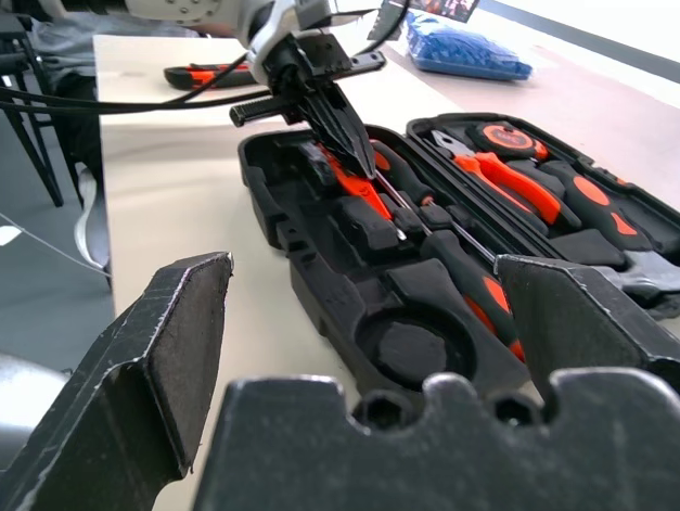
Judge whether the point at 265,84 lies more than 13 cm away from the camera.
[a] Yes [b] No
a

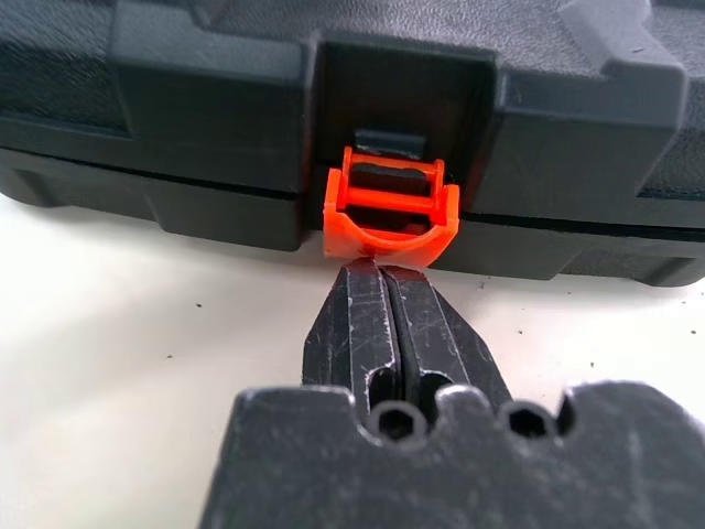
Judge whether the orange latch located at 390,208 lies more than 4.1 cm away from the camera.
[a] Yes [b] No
a

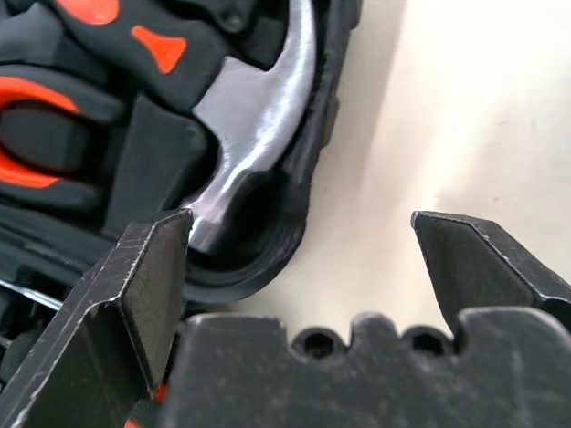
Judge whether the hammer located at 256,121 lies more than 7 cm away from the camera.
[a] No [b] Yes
b

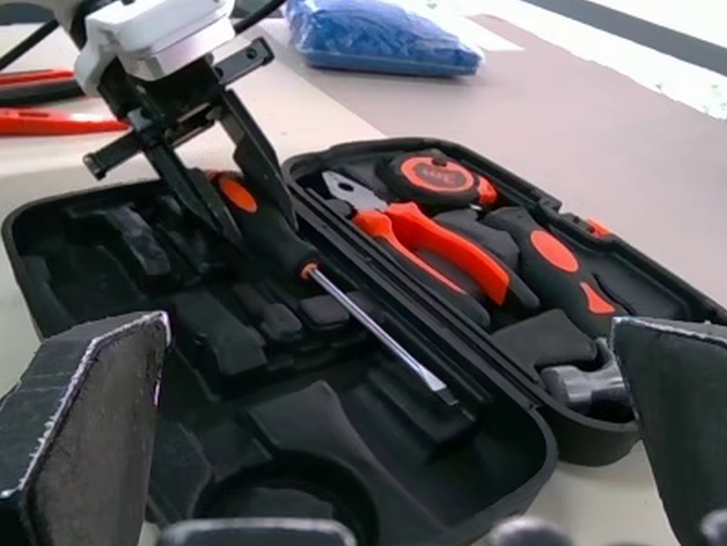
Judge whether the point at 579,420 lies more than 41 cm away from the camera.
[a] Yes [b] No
b

